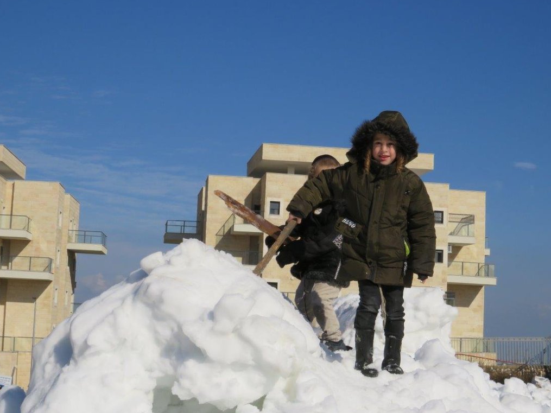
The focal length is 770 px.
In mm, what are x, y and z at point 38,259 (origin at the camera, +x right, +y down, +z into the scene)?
(-11836, 2633, 38474)

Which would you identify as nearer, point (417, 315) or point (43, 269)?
point (417, 315)

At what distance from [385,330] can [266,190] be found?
34.2 meters

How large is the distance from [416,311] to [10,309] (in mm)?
36125

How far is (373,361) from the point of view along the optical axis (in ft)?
15.5

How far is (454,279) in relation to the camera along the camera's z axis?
135ft

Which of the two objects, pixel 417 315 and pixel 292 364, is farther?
pixel 417 315

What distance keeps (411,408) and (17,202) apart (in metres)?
38.8

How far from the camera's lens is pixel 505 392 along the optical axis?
17.6ft

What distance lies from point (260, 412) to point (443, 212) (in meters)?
38.5

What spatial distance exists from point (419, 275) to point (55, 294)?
3787cm

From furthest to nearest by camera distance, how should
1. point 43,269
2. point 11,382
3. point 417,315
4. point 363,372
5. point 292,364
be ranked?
1. point 43,269
2. point 11,382
3. point 417,315
4. point 363,372
5. point 292,364

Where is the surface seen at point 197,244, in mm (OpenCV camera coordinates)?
(-429, 210, 4248)

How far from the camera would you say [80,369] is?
12.1 ft

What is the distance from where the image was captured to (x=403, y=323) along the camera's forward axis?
190 inches

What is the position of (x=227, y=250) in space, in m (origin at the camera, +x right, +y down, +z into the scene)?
(-2.54, 2.32, 40.45)

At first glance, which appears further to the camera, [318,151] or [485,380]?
[318,151]

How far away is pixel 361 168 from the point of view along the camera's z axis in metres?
4.91

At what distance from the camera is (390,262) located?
4.69 meters

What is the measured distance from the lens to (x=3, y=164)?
139 feet

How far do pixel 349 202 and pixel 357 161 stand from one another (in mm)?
311

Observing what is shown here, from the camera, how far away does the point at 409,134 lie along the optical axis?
4.86m

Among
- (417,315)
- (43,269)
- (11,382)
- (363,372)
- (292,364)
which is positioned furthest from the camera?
(43,269)
